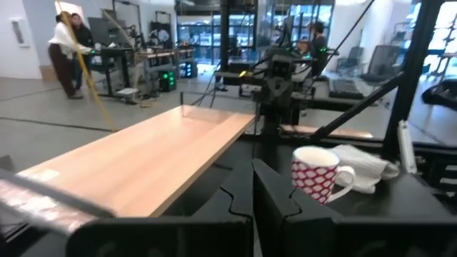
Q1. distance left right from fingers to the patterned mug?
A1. right: 0.140 metres

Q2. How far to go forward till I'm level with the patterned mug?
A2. about 0.260 metres

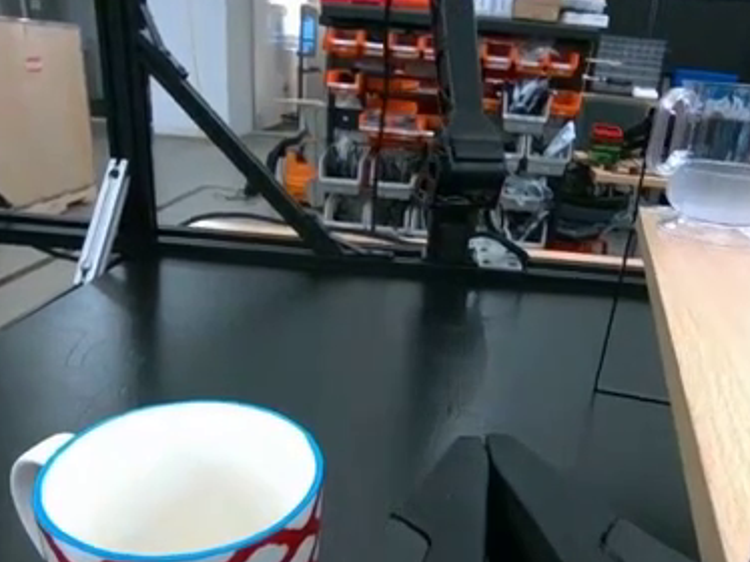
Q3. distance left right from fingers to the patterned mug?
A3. left: 0.099 metres

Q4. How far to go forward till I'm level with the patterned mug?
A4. about 0.097 metres

